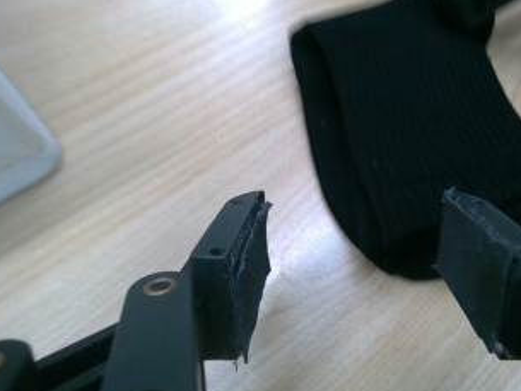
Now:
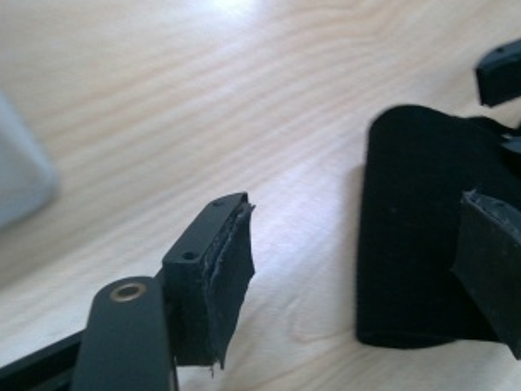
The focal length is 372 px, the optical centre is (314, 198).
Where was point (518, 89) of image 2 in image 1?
moved
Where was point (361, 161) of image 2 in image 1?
hidden
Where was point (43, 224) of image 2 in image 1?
[50, 190]
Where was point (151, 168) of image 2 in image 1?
[146, 135]
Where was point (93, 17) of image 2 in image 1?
[90, 10]
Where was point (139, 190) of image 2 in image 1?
[136, 156]
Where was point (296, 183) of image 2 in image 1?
[284, 139]
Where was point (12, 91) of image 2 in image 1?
[21, 79]
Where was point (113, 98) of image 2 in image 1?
[110, 78]
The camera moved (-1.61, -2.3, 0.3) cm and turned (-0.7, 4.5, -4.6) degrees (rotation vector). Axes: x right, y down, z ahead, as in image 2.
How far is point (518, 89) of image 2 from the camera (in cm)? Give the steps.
Same point in image 1: it moved, so can't triangulate
Estimated depth ≈ 15.6 cm
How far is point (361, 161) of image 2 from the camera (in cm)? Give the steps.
Same point in image 1: hidden, so can't triangulate
Estimated depth ≈ 17.1 cm
